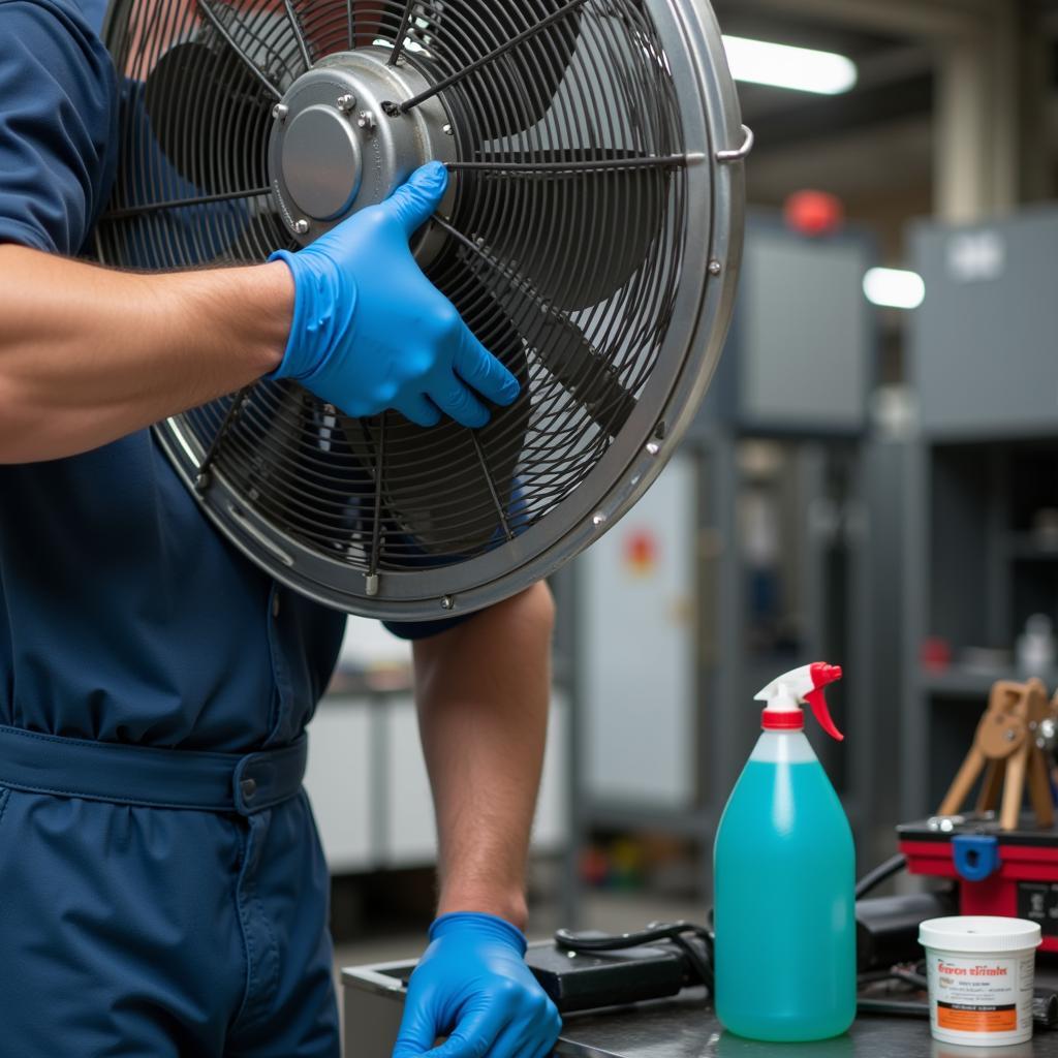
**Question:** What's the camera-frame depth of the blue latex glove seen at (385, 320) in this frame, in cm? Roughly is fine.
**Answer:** 168 cm.

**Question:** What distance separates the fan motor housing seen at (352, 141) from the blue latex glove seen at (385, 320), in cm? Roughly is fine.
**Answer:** 13 cm.

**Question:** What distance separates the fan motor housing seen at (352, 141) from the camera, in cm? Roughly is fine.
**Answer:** 166 cm.

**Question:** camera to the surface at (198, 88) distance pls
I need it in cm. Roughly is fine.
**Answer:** 180 cm.

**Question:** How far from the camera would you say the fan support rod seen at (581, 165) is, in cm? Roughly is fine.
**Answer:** 160 cm.

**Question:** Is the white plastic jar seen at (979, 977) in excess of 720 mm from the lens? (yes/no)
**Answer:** Yes.

